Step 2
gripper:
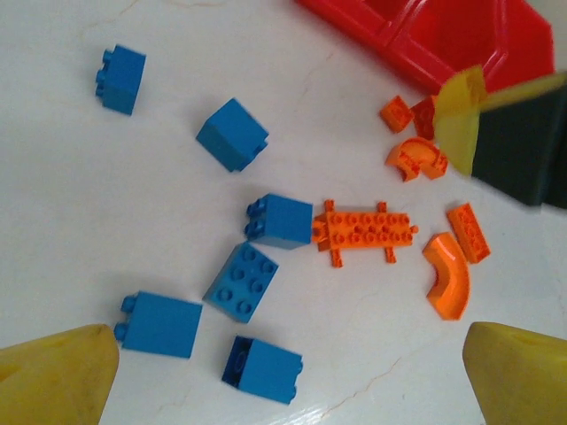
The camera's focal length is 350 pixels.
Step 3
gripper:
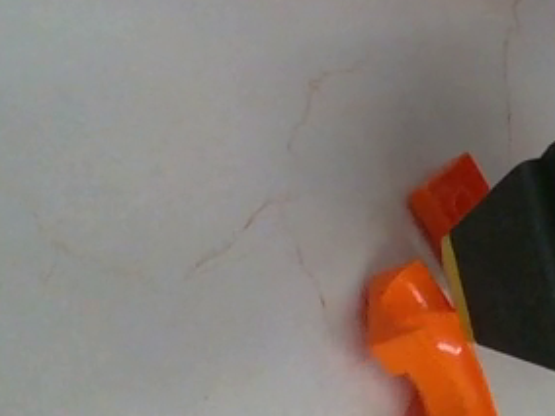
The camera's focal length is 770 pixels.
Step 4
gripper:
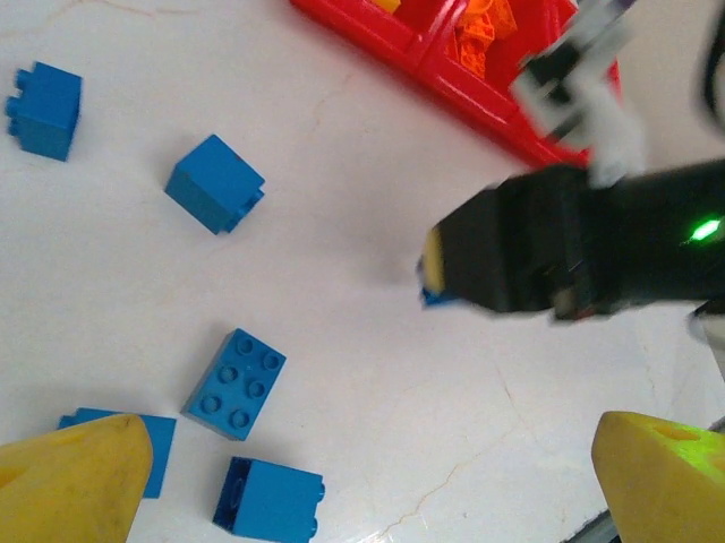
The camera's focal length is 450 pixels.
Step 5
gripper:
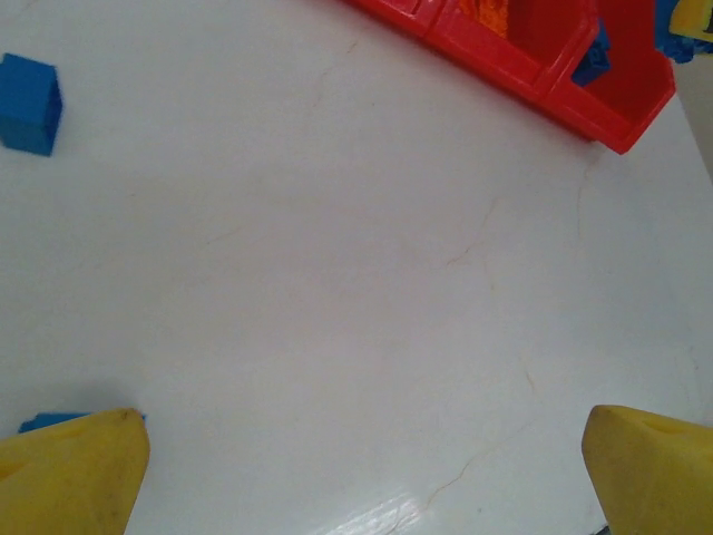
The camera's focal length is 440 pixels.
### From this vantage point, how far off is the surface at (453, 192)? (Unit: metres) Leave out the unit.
0.341

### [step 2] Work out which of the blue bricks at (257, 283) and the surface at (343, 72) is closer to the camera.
blue bricks at (257, 283)

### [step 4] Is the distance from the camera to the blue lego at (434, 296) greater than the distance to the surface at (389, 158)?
No

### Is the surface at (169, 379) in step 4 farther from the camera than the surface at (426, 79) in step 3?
No

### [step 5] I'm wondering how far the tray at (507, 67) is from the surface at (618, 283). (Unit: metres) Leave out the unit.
0.227

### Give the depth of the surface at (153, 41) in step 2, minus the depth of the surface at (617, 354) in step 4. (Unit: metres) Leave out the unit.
-0.191

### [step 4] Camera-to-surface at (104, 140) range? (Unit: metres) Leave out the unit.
0.241

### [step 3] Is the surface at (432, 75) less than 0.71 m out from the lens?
Yes

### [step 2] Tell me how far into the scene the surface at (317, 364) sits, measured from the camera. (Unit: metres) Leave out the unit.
0.272

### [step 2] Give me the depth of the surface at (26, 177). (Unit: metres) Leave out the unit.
0.209

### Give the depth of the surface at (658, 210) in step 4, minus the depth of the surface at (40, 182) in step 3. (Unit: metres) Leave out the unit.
-0.039

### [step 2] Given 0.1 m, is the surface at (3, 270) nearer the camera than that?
No

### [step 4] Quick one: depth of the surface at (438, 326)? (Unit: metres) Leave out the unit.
0.334

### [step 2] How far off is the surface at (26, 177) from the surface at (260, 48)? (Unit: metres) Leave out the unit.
0.220

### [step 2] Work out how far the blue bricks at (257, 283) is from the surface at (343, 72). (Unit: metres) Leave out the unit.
0.249

